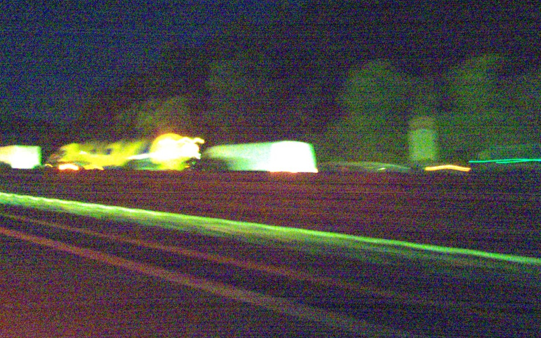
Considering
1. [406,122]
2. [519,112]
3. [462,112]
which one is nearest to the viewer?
[519,112]

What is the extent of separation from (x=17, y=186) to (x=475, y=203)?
39.7 feet

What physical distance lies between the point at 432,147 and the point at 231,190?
26329mm

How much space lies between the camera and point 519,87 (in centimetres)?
2719

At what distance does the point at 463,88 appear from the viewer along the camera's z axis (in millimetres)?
27825

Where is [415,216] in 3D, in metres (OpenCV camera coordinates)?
(1.61, 0.51, 4.85)

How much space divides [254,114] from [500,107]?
48.8 metres

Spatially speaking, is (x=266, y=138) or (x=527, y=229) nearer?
(x=527, y=229)

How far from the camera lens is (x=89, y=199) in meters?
9.73

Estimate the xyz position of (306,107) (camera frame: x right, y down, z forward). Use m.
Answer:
(5.65, -9.32, 66.92)

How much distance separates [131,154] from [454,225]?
26485 mm

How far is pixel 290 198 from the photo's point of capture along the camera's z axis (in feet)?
19.7

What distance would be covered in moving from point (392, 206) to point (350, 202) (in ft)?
1.80

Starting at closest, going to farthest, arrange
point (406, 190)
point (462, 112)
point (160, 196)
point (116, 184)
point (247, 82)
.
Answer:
1. point (406, 190)
2. point (160, 196)
3. point (116, 184)
4. point (462, 112)
5. point (247, 82)

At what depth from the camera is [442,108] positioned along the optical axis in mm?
32161

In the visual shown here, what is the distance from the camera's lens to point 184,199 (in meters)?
7.41

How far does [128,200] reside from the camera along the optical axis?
341 inches

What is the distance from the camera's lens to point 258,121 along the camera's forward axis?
234 feet

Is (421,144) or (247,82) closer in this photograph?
(421,144)

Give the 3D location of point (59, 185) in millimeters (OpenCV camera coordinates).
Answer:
(-5174, 380, 10542)

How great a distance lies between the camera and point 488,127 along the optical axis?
91.7 feet

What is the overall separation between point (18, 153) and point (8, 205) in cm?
3497

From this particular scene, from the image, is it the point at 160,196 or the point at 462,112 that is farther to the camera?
the point at 462,112
